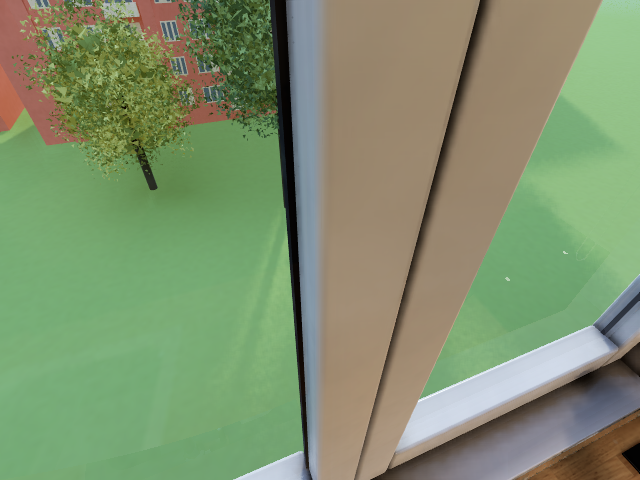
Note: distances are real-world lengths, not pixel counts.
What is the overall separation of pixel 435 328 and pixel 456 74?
0.628ft

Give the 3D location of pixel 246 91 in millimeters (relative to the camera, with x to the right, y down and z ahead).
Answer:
(-3866, -7810, 17984)

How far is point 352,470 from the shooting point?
0.453 m

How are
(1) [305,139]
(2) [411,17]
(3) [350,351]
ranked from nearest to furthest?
(2) [411,17] → (1) [305,139] → (3) [350,351]

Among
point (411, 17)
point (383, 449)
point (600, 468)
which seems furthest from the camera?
point (600, 468)

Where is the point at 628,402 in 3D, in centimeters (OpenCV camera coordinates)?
(56.8, 29.9, 63.0)

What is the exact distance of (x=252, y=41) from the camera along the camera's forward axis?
15335mm

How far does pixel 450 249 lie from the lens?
20.0cm

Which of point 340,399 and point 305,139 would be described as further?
point 340,399

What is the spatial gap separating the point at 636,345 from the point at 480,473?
41.0 cm

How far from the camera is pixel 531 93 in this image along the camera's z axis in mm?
146

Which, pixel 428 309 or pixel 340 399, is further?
pixel 340 399

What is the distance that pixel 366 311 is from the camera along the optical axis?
8.23 inches

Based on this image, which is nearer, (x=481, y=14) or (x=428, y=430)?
(x=481, y=14)

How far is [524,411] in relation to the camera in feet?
2.024

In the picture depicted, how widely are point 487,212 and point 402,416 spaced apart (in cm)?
28.4

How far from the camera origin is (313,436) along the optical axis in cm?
35.0

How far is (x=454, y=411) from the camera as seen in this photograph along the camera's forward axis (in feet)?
1.785

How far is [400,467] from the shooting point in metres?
0.551

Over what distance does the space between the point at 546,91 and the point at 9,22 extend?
3836.1 cm

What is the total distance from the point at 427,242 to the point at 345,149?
0.280 ft

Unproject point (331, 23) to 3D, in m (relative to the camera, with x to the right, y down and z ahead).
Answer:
(0.003, -0.064, 0.101)

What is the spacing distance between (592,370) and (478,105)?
0.764 metres
